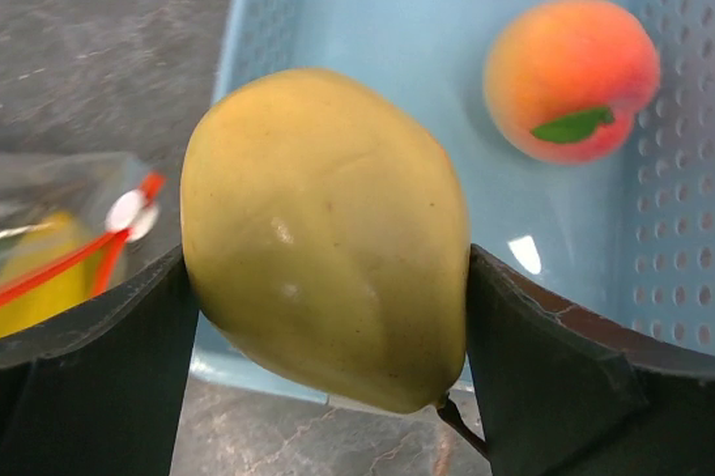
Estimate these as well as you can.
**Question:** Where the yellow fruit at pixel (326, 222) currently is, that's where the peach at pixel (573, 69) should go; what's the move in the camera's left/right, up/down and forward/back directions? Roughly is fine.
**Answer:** left by 11 cm, down by 6 cm, back by 12 cm

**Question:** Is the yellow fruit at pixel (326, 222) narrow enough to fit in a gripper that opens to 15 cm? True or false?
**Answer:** true

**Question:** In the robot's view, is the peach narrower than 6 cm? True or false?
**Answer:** false

